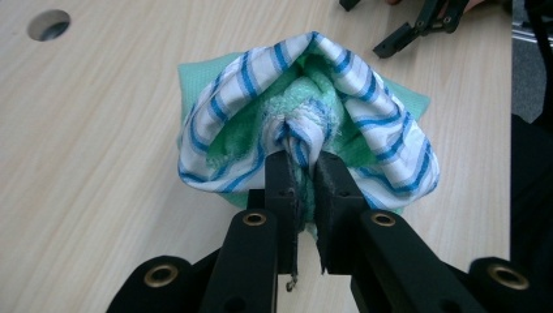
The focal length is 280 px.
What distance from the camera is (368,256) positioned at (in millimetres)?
66

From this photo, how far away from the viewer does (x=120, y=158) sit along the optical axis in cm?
26.6

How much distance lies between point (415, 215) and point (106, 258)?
10.38 inches

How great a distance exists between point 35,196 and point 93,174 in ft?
0.171

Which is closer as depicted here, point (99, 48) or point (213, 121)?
point (213, 121)

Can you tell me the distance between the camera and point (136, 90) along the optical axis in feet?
0.968

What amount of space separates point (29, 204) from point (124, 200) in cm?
8.6

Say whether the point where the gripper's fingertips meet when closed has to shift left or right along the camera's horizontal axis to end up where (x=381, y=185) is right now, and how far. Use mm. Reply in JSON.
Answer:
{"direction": "right", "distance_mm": 34}

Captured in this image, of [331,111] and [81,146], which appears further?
[81,146]

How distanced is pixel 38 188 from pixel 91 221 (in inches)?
2.52

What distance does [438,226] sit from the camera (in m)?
0.240

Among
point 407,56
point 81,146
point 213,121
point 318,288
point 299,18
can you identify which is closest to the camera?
point 213,121

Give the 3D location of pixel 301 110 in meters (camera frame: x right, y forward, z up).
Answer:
(0.009, 0.106, 0.017)

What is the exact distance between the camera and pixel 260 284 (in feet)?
0.171

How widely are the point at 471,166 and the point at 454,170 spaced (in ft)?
0.056

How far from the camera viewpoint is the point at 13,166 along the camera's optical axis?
0.265m

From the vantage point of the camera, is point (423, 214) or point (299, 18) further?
point (299, 18)

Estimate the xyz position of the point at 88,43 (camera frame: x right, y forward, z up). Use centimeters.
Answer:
(-21.5, 32.1, 12.9)

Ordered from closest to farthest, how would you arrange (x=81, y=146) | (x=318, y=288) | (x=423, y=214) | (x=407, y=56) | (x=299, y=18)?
(x=318, y=288)
(x=423, y=214)
(x=81, y=146)
(x=407, y=56)
(x=299, y=18)

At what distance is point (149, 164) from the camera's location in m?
0.263

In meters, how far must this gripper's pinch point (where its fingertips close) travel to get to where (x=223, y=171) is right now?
0.039

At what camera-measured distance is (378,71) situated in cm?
30.0

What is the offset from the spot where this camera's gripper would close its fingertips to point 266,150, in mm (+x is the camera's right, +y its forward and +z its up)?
(-14, 2, 10)

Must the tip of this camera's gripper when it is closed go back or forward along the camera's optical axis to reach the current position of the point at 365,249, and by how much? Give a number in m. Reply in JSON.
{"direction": "back", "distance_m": 0.046}

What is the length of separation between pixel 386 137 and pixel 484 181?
212 millimetres

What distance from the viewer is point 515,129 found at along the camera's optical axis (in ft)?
1.275

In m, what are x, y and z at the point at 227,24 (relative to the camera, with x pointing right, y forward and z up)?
(-0.057, 0.328, 0.154)
